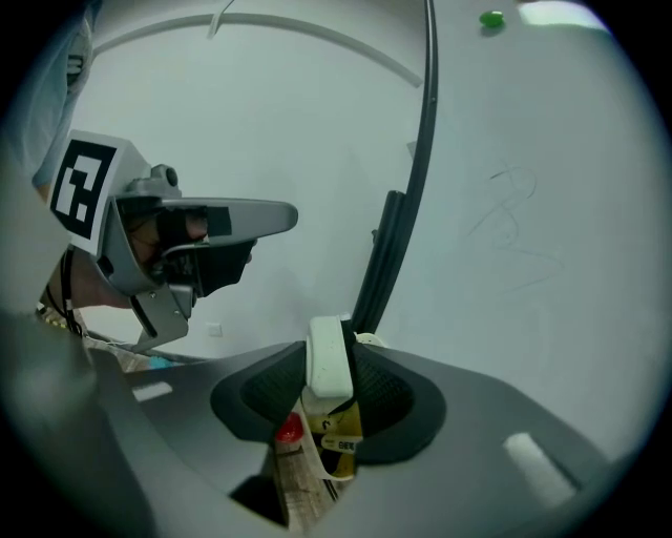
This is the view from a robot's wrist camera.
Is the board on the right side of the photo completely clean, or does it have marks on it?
It has thin, dark scribbled marks on it.
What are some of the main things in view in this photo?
Two grippers, a marked whiteboard, a white object in the jaws, a black-and-white square marker, a green magnet-like piece
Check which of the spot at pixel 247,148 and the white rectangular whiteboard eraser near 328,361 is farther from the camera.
spot at pixel 247,148
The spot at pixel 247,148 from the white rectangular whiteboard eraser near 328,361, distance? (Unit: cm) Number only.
76.6
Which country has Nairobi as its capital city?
Kenya
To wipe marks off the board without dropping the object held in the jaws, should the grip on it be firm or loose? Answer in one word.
Firm
